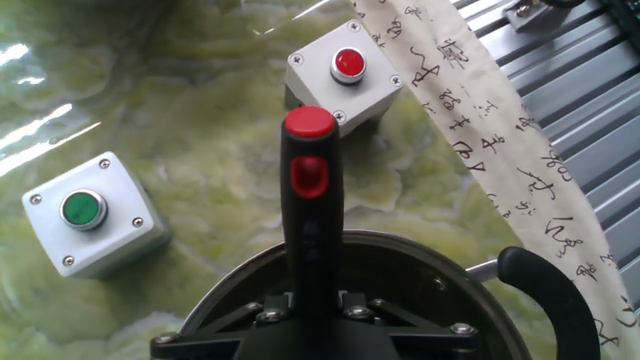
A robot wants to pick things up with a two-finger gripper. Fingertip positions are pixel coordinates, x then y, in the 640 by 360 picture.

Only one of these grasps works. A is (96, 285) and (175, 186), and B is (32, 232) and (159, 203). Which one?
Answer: B

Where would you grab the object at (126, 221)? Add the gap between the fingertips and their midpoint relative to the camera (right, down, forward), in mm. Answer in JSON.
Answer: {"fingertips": [[37, 246], [154, 186]], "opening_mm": 90, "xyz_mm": [-168, 29, 339]}

